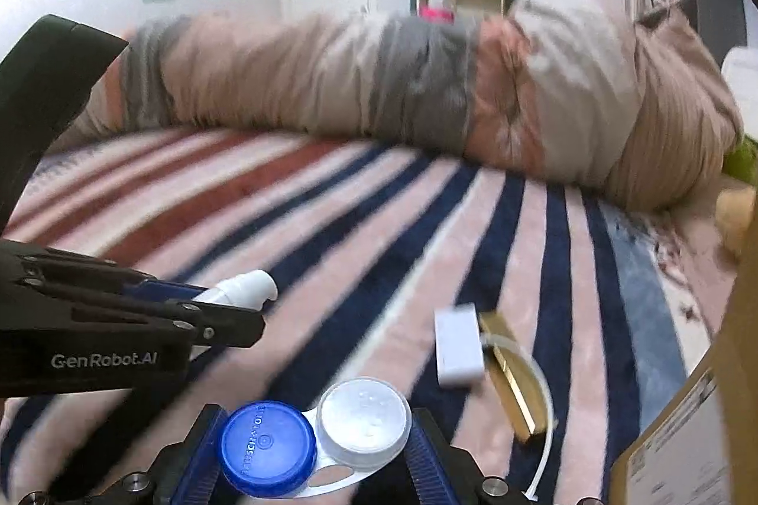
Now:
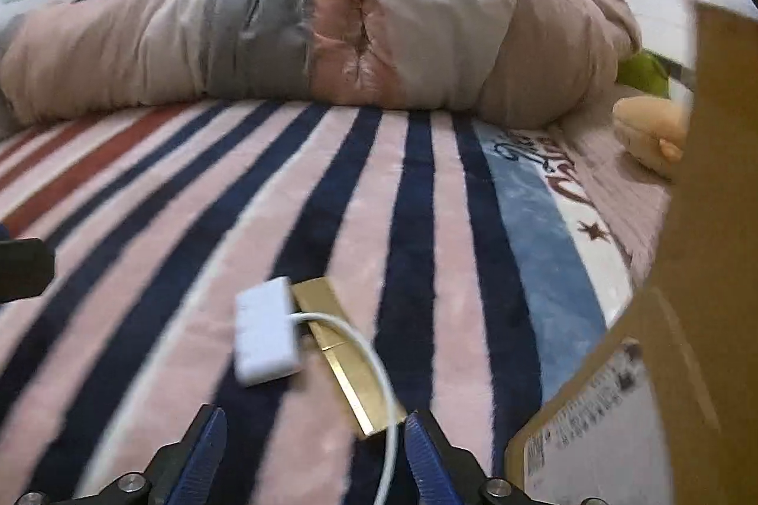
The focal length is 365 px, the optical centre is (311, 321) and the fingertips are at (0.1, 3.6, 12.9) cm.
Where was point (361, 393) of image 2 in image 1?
[528, 403]
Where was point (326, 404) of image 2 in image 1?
[496, 410]
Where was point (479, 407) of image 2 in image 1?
[597, 434]
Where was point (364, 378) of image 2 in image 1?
[531, 393]
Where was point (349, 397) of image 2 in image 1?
[521, 405]
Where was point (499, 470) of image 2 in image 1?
[606, 482]
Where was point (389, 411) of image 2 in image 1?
[549, 419]
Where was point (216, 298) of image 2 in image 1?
[411, 316]
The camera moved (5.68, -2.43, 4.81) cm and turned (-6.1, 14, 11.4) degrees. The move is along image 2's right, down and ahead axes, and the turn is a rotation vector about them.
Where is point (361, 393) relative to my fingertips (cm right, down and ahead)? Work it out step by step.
In image 1: (528, 403)
Lens distortion: large, but it mostly cancels out here
Corrected for the turn = (528, 403) rotated by (6.1, -14, -11.4) degrees = (426, 326)
Disparity in y = 326 - 393 = -67 px
Pixels from centre = 326 - 321 = 5 px
Depth = (focal length × move down - pixels from centre × move ahead) / disparity = (365 × (-2.43) - 5 × 4.81) / (-67) = (-886.95 - 24.05) / (-67) = -911 / (-67) = 13.6 cm
Right of the camera = (x - centre x) × depth / focal length = (361 - 311) × 13.6 / 365 = 1.9 cm
Down from the camera = (y - centre y) × depth / focal length = (393 - 321) × 13.6 / 365 = 2.7 cm
Offset = (right, down, depth) - fingertips = (1.9, 2.7, 13.6) - (0.1, 3.6, 12.9) = (1.8, -0.9, 0.7) cm
Would the fingertips close on that exact spot? maybe
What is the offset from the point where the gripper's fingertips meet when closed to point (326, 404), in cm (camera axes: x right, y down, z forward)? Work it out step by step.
In image 1: (496, 410)
Lens distortion: too large to triangulate
Estimated depth ≈ 15.9 cm
Right of the camera = (x - centre x) × depth / focal length = (326 - 311) × 15.9 / 365 = 0.7 cm
Down from the camera = (y - centre y) × depth / focal length = (404 - 321) × 15.9 / 365 = 3.6 cm
Offset = (right, down, depth) - fingertips = (0.7, 3.6, 15.9) - (0.1, 3.6, 12.9) = (0.6, 0.0, 3.0) cm
Would the fingertips close on that exact spot? no
